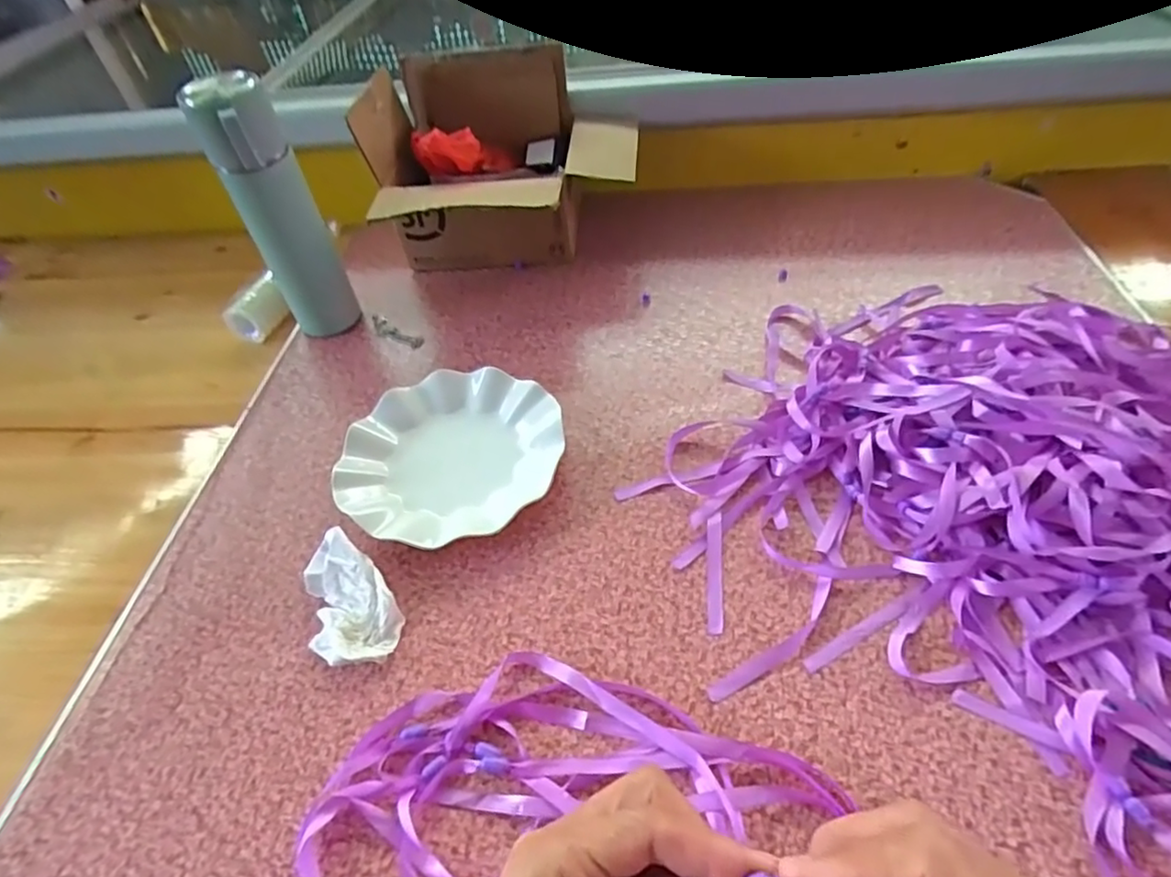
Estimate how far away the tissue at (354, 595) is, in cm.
44.1
